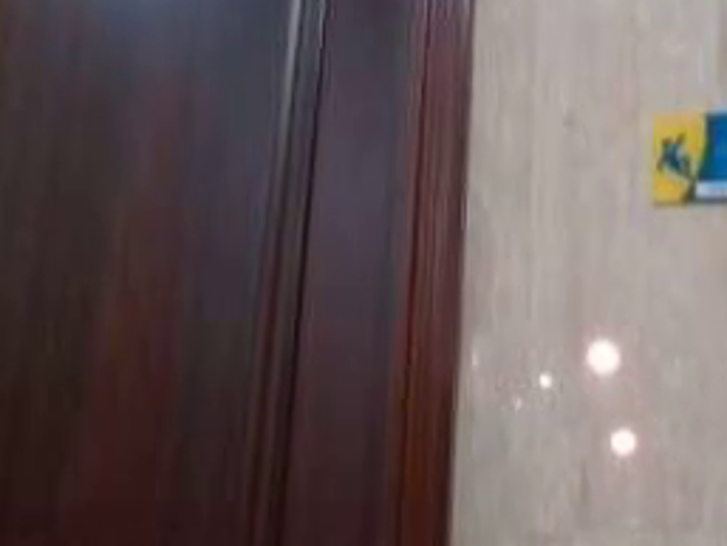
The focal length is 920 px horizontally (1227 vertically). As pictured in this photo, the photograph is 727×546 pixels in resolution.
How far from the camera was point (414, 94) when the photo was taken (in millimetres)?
806

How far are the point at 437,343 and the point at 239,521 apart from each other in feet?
0.811

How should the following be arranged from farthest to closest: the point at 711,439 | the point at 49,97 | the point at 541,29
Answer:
the point at 49,97 > the point at 541,29 > the point at 711,439

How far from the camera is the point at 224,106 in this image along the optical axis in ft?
3.245

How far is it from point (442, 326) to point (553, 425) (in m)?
0.105

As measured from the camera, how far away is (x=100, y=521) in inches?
35.68

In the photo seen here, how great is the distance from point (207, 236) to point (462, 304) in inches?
12.15

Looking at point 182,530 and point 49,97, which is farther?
point 49,97

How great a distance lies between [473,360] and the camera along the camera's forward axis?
2.425 ft

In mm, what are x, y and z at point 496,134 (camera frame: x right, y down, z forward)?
(115, -90, 787)

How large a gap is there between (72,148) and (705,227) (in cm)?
65.8

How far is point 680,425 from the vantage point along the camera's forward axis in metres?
0.673

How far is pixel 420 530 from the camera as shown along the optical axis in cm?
69.5

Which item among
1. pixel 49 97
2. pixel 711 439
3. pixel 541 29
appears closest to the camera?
pixel 711 439

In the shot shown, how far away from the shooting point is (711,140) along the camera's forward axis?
72.8 centimetres

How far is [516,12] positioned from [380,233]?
20.3 centimetres

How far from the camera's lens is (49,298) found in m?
0.989

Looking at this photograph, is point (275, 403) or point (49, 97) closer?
point (275, 403)

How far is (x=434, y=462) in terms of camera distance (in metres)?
0.706

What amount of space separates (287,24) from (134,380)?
311mm

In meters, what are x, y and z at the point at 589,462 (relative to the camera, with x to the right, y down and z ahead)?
(0.173, 0.108, 0.687)

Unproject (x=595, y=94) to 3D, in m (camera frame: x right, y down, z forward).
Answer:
(0.198, -0.115, 0.769)

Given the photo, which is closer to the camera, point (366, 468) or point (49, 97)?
point (366, 468)
